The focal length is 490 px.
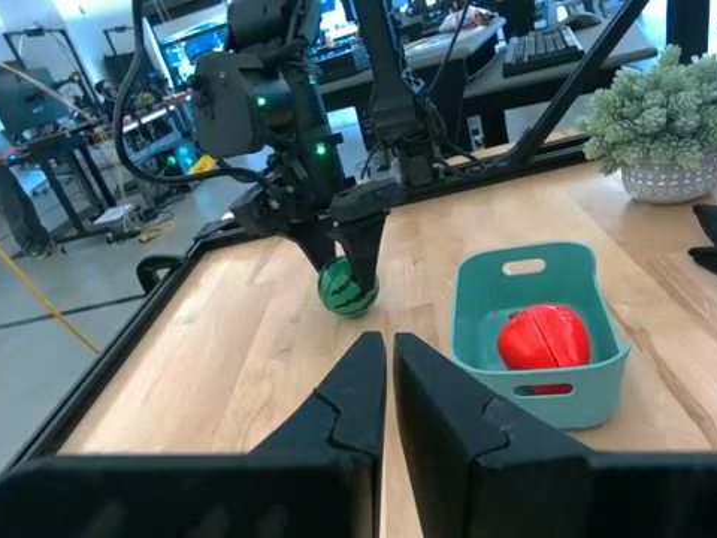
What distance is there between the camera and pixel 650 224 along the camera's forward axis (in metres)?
0.49

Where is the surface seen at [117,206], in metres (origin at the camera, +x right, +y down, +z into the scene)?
(-2.297, -0.589, 4.531)

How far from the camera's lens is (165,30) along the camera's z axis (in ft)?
14.46

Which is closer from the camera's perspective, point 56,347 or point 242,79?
point 242,79

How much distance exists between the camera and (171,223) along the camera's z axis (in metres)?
4.09

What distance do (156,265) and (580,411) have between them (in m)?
0.60

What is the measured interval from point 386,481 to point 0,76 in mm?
4410

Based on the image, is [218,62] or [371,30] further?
[371,30]

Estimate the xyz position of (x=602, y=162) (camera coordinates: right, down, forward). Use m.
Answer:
(0.262, -0.115, 0.524)

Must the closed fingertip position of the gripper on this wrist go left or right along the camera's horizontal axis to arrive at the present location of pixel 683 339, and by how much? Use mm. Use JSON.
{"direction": "right", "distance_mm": 222}

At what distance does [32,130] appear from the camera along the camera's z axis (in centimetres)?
364.3

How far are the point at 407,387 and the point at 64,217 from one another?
5434 mm

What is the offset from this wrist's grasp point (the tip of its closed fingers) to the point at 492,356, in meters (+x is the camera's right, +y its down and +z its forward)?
(0.096, 0.048, 0.269)

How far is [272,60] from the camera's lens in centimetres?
38.1

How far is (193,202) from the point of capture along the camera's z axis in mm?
4487

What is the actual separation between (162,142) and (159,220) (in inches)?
36.42

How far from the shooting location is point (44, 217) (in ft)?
15.30

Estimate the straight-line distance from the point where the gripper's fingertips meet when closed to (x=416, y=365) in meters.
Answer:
0.02

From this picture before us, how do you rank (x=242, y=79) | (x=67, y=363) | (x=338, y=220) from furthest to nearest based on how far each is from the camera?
(x=67, y=363), (x=338, y=220), (x=242, y=79)

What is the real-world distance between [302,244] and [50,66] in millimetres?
4985

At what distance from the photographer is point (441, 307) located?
461mm

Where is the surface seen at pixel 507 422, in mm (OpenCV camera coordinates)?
(20, 21, 66)

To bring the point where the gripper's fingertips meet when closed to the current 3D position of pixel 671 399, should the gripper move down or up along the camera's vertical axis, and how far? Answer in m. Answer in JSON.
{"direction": "down", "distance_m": 0.061}

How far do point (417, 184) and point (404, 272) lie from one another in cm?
23.1

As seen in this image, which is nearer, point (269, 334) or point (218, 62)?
point (218, 62)

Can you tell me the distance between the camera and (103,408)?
456mm

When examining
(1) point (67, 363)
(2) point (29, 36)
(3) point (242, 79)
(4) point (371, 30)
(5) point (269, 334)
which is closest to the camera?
(3) point (242, 79)
